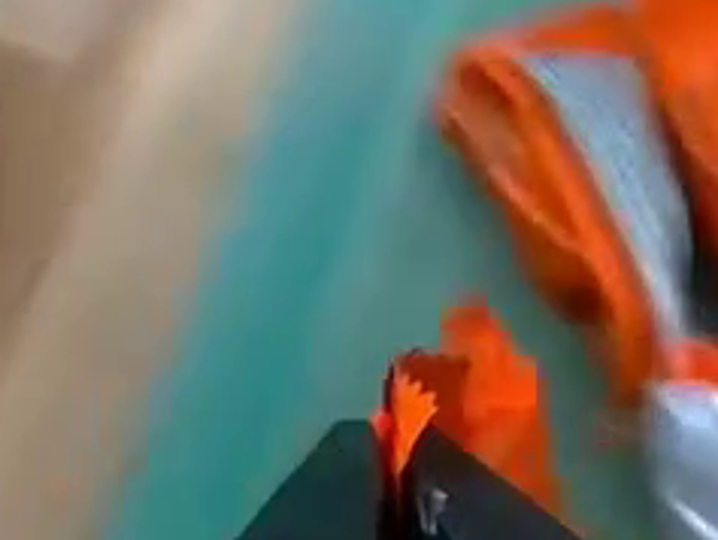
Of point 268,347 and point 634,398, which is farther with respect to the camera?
point 268,347

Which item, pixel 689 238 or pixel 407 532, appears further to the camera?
pixel 689 238

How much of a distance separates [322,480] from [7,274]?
4.34 inches

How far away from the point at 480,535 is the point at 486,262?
0.102 metres

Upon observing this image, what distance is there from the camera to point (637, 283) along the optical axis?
14.6 cm

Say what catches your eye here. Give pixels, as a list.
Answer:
- orange candy (452,423)

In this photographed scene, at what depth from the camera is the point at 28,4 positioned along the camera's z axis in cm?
19.1

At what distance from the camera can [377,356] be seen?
0.171m

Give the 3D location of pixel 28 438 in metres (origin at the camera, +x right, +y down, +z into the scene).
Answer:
(-0.058, 0.030, 0.168)

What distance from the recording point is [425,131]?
7.18 inches

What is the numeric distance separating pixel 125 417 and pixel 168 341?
0.015m

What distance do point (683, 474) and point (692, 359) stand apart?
0.053ft

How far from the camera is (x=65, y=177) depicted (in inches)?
7.14

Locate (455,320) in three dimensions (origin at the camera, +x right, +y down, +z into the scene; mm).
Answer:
(16, 9, 170)

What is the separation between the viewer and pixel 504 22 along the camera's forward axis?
0.617 feet

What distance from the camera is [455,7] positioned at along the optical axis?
18.9cm

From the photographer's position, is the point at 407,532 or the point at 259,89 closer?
the point at 407,532

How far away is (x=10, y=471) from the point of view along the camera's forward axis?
167 mm
